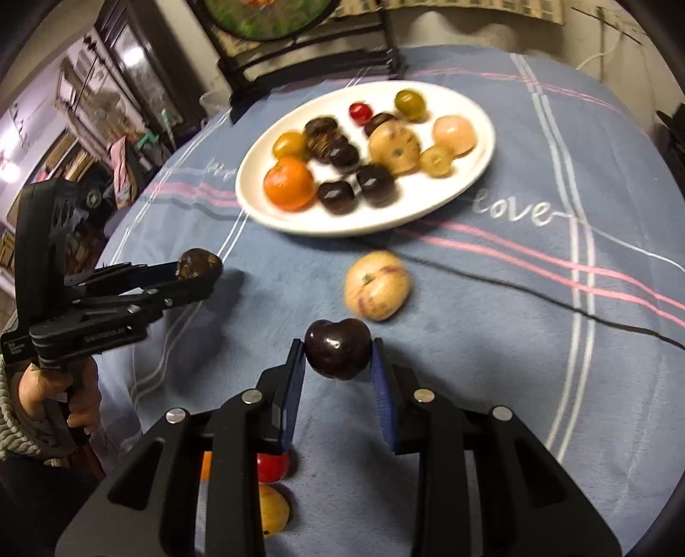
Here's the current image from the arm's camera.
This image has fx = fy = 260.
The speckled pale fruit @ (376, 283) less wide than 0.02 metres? no
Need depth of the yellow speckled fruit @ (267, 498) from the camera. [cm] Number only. 10.6
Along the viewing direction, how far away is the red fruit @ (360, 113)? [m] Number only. 0.253
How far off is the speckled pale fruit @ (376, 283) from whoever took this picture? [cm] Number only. 14.7
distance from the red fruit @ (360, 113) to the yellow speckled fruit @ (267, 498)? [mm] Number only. 349
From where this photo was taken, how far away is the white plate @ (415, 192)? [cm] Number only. 19.7
